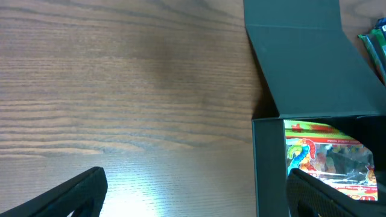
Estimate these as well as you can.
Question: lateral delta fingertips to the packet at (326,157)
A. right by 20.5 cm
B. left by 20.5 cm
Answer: A.

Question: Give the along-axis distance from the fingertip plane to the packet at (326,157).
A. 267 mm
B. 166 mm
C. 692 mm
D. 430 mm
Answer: B.

